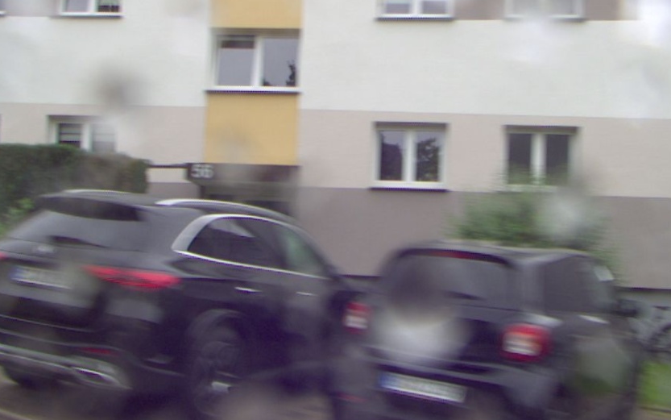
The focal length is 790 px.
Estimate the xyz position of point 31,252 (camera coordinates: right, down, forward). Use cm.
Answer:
(-208, 29, 543)

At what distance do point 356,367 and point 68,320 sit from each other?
6.38 feet

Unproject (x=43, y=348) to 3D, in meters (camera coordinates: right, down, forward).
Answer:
(-1.94, 0.89, 5.22)

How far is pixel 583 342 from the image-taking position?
510 cm

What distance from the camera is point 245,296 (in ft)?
19.5

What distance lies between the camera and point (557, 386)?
4891 mm

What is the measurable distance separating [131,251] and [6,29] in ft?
34.3

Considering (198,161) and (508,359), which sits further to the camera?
(198,161)

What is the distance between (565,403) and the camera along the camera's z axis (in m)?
5.11

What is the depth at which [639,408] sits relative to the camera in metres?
7.22

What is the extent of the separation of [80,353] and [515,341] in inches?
111

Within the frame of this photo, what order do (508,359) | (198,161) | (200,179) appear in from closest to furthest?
(508,359) < (200,179) < (198,161)

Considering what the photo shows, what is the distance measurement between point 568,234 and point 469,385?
4452mm

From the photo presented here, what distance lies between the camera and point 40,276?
5.39 meters

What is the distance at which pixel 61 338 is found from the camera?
518cm

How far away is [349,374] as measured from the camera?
525 centimetres

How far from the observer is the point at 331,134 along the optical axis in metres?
13.4

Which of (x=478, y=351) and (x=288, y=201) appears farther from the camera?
(x=288, y=201)

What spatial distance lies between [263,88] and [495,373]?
12114mm

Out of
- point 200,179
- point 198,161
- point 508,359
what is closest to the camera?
point 508,359

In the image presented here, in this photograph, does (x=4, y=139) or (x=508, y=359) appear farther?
(x=4, y=139)

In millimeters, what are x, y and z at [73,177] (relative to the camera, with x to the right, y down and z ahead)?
(-3804, -438, 11606)

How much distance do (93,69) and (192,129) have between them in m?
2.03
